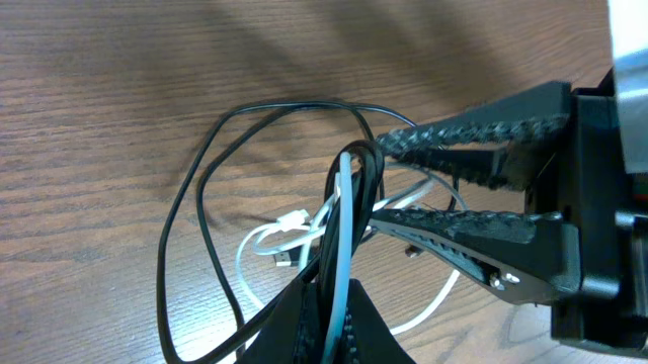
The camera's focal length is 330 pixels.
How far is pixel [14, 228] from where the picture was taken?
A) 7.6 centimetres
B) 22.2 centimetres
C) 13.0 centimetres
B
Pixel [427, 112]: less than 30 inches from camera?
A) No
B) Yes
B
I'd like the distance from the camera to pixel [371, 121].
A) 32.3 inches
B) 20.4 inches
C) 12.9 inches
C
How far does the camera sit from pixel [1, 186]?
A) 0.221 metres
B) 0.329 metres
A
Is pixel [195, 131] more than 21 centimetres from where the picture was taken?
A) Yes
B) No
A
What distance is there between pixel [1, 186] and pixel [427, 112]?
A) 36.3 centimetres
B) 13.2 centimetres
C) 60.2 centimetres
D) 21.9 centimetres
A
